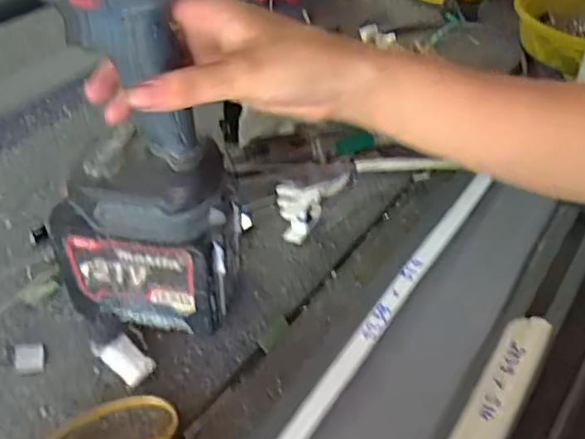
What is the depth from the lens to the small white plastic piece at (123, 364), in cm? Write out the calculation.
Edges: (92, 343), (137, 386)
Real span across the view ≈ 4.0 cm
Apparent span = √((137 - 92)² + (386 - 343)²) = 62 px
Focal length ≈ 630 px
Depth = focal length · real span / apparent span = 630 · 4.0 / 62 = 40.6 cm
